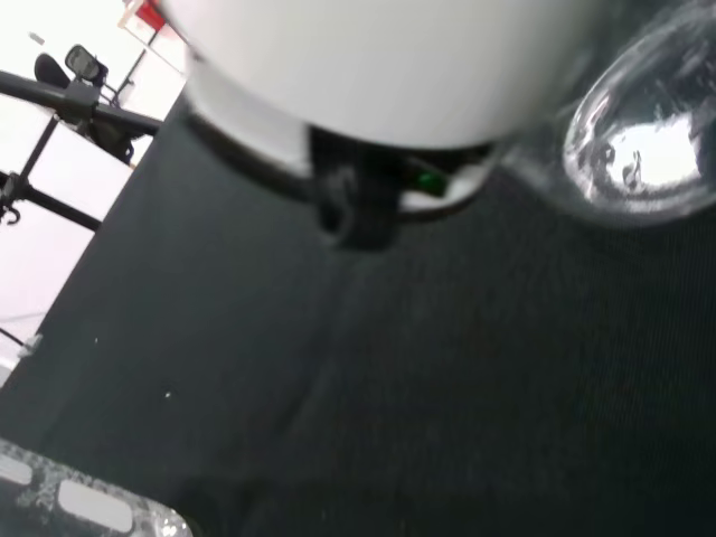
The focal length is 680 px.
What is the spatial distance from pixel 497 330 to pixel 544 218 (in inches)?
1.15

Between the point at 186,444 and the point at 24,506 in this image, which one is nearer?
the point at 24,506

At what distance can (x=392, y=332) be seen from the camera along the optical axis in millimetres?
180

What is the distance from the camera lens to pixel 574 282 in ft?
0.459

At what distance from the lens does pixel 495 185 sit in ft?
0.594

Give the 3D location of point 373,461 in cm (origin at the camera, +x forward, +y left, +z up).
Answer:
(15.7, -0.3, -4.4)

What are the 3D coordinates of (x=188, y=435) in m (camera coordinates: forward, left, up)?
(0.241, 0.061, -0.058)

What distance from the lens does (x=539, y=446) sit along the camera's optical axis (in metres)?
0.125

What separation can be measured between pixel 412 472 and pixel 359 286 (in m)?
0.072

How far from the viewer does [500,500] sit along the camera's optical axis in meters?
0.125

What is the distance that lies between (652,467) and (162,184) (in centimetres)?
46.8

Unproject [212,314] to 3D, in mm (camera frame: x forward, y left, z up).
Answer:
(288, 63, -19)

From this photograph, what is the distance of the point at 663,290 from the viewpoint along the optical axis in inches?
4.83

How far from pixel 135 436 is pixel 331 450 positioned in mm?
137

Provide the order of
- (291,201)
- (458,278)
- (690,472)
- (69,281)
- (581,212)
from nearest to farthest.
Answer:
(690,472)
(581,212)
(458,278)
(291,201)
(69,281)

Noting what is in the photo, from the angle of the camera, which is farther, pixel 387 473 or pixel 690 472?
pixel 387 473

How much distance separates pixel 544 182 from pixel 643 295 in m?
0.047

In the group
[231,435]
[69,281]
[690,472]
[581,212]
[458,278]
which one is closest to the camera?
[690,472]

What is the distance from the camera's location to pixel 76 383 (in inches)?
15.53

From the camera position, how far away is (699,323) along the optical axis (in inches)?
4.48

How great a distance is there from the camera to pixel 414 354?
0.550ft

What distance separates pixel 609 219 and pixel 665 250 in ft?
0.055

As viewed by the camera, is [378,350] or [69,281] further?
[69,281]
